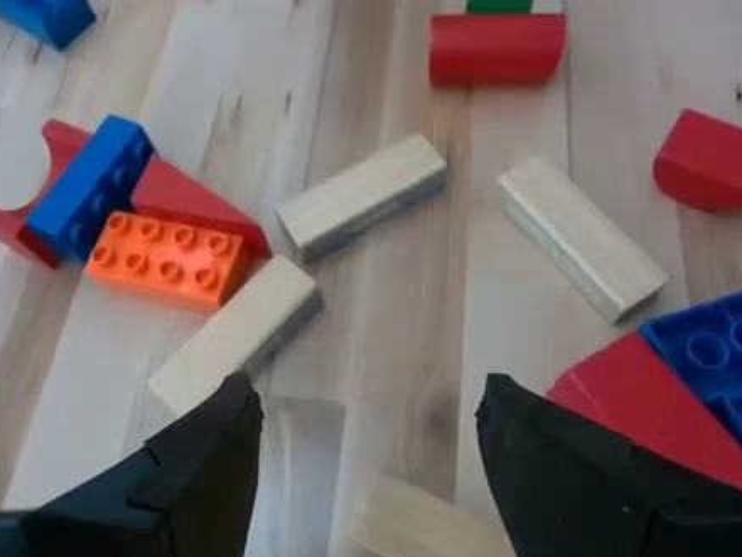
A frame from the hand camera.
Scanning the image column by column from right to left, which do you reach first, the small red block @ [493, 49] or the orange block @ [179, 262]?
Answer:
the small red block
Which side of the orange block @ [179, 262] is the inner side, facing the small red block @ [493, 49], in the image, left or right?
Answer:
right
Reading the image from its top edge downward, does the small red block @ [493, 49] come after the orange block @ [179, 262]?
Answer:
no
